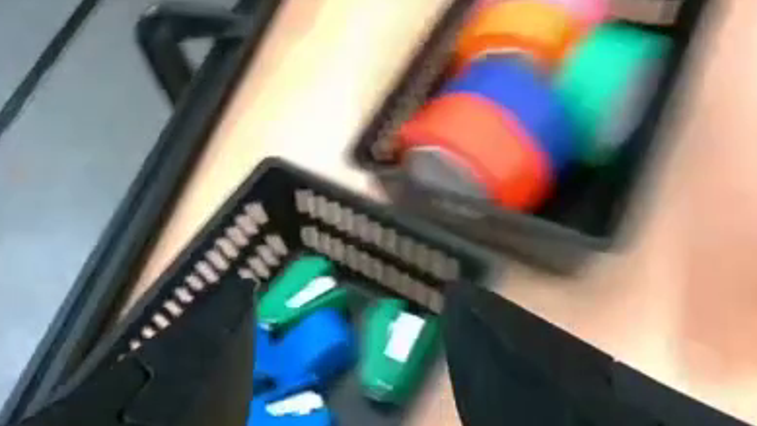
In the wrist camera's frame, what's the left/right, up/down and forward/back translation from the orange tape roll at (528, 26) to the green tape roll at (610, 67)?
Right: 0.028 m, down: 0.022 m, back: 0.017 m.
Fingers open to 0.089 m. Is the green tape roll at (610, 67) too wide for them? Yes or no?
No.
